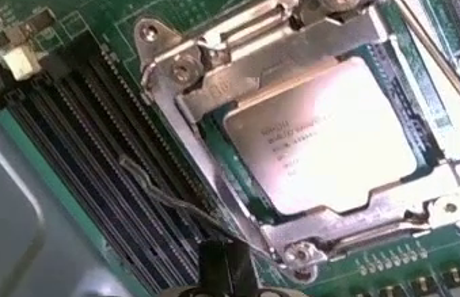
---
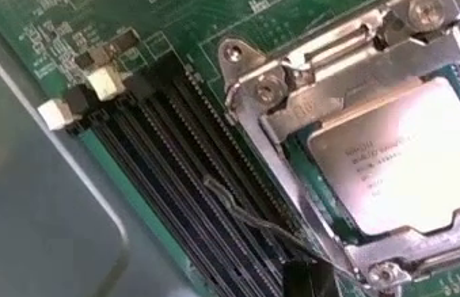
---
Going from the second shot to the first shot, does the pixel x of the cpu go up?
no

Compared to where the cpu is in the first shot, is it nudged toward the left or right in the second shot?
right

